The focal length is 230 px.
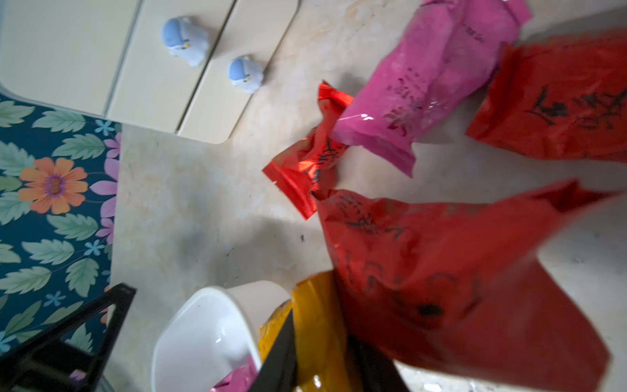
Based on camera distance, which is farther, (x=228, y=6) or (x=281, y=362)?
(x=228, y=6)

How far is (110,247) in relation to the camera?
511mm

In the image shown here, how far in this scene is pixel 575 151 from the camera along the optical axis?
0.342 ft

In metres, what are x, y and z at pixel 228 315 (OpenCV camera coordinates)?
(-0.090, 0.118, 0.247)

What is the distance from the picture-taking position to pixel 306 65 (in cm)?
21.2

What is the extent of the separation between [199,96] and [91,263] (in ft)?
1.673

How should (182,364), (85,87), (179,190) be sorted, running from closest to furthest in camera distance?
(85,87) → (182,364) → (179,190)

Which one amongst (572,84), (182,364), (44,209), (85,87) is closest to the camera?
(572,84)

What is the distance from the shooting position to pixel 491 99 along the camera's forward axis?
12.8 cm

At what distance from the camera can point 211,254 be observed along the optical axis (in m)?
0.281

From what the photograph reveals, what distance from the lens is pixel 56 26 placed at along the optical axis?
131mm

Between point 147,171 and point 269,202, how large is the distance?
276 mm

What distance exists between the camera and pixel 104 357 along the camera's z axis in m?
0.170

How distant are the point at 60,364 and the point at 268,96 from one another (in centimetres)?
25.1

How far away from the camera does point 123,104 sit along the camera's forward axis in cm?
18.1

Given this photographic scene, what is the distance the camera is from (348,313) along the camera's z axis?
72 mm

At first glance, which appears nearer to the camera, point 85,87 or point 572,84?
point 572,84

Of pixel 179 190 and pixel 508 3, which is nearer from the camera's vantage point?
pixel 508 3

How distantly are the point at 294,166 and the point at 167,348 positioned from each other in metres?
0.211

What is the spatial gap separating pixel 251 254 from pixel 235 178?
82 mm

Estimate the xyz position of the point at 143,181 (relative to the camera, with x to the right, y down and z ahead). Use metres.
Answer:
(-0.288, -0.023, 0.389)

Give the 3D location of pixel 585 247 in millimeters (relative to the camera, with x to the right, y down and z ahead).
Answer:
(139, 24, 117)

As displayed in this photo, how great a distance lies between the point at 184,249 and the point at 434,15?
34.3cm
